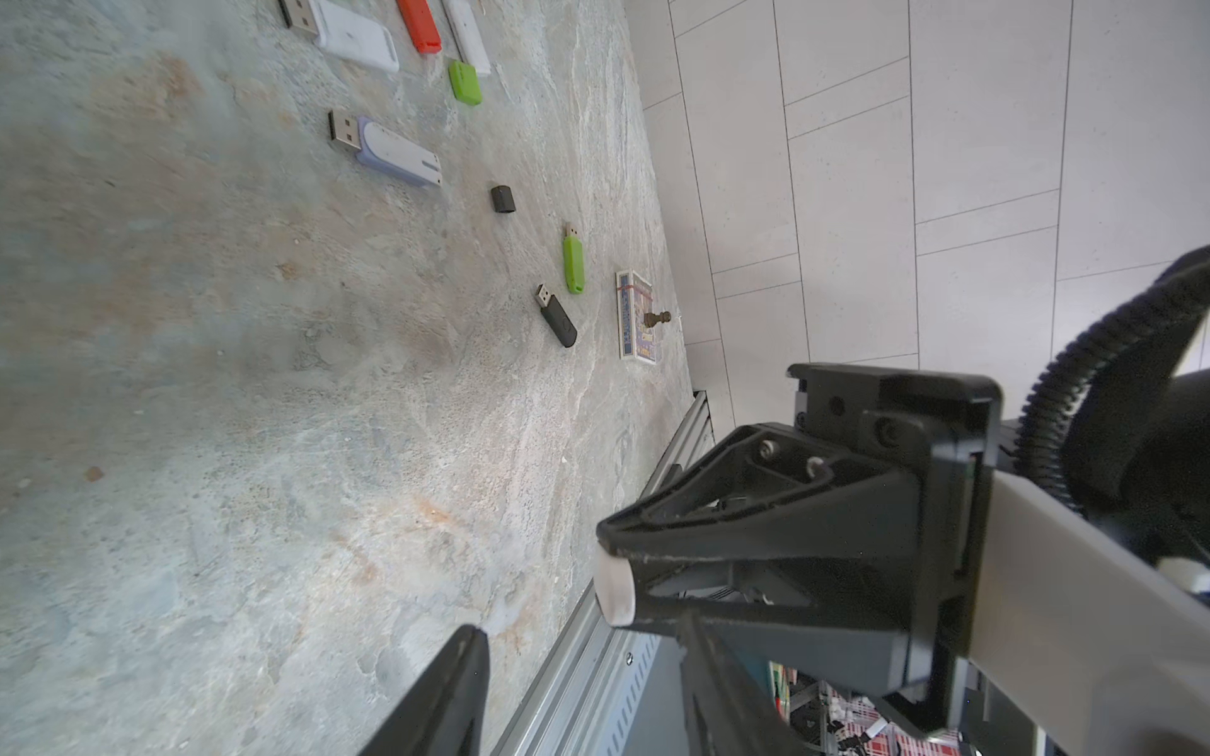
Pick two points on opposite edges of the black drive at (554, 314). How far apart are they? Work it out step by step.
True span ~ 5.0 cm
Edge pixels: (537, 288), (574, 345)
Apparent span = sqrt((574 - 537)**2 + (345 - 288)**2) = 68 px
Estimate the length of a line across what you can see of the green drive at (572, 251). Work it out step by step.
True span ~ 5.5 cm
Edge pixels: (571, 224), (576, 293)
Apparent span = sqrt((576 - 571)**2 + (293 - 224)**2) = 69 px
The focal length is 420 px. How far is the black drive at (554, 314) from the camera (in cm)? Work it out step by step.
Distance from the camera = focal length * true span / apparent span = 420 * 5.0 / 68 = 30.9 cm
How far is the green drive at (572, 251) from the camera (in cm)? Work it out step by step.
Distance from the camera = focal length * true span / apparent span = 420 * 5.5 / 69 = 33.5 cm
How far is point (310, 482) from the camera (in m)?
0.165
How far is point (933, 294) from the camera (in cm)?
55.5
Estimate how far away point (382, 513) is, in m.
0.191
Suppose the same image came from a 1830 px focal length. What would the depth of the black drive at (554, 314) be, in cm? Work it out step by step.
Distance from the camera = focal length * true span / apparent span = 1830 * 5.0 / 68 = 134.6 cm
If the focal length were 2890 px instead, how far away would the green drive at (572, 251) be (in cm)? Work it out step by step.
Distance from the camera = focal length * true span / apparent span = 2890 * 5.5 / 69 = 230.4 cm
